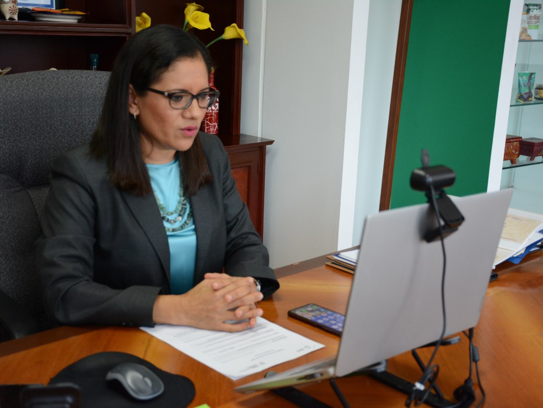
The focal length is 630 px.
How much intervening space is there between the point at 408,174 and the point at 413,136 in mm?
172

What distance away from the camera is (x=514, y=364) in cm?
114

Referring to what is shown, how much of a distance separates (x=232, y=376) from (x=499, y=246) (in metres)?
0.96

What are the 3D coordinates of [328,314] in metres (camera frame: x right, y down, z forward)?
(0.11, 0.22, 1.27)

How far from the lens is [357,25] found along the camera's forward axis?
2.52 metres

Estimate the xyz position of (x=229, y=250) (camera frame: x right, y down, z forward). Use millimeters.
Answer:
(-108, 120, 1637)

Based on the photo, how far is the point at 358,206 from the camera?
306 centimetres

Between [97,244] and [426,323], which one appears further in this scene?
[97,244]

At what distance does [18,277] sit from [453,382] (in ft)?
3.23

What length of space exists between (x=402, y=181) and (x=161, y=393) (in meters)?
2.01

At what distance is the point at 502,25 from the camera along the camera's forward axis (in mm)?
2489

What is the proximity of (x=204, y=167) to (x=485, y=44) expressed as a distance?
1.50 metres

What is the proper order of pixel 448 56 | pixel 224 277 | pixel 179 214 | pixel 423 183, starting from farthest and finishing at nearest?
pixel 448 56, pixel 179 214, pixel 224 277, pixel 423 183

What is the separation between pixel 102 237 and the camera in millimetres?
1440

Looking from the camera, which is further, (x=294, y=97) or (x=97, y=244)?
(x=294, y=97)

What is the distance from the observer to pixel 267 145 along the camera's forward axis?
294 centimetres

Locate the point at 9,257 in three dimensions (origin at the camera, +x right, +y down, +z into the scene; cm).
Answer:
(-60, 12, 145)

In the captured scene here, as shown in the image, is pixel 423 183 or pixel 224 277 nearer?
pixel 423 183

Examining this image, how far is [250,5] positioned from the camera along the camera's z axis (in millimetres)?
2912

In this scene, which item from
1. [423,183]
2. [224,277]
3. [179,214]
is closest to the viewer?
[423,183]

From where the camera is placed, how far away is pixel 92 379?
997 mm

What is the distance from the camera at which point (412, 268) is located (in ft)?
2.87

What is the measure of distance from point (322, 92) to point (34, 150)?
57.0 inches
